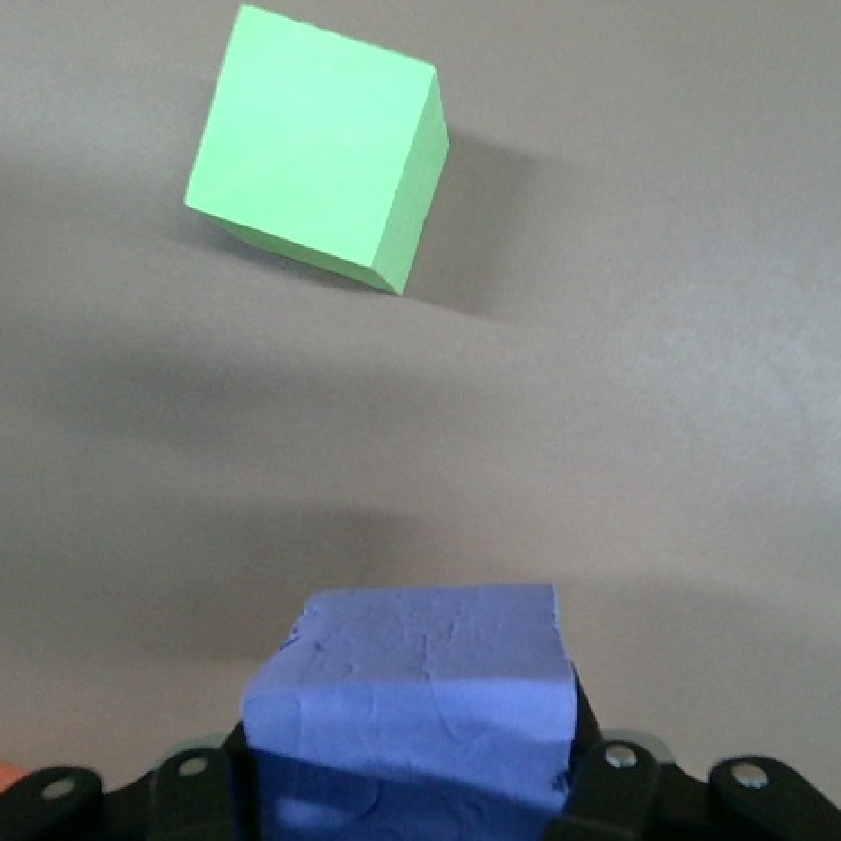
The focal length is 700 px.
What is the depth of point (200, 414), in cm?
27.2
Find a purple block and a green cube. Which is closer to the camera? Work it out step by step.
Purple block: pixel (410, 717), depth ≈ 12.7 cm
Green cube: pixel (318, 162), depth ≈ 20.2 cm
Compare the depths: 12.7 < 20.2
Answer: purple block
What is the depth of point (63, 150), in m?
0.268
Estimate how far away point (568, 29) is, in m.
0.250
